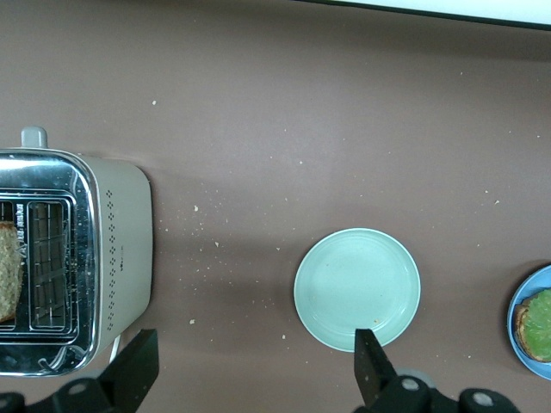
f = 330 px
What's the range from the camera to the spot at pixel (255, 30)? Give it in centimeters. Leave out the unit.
51.6
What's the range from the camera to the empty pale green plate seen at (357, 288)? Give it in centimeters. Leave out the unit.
53.8
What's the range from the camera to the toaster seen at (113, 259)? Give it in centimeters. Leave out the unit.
39.0
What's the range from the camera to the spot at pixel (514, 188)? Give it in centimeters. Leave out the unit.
53.6
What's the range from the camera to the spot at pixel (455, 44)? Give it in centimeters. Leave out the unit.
52.1
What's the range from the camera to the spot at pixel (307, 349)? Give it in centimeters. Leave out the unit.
54.8
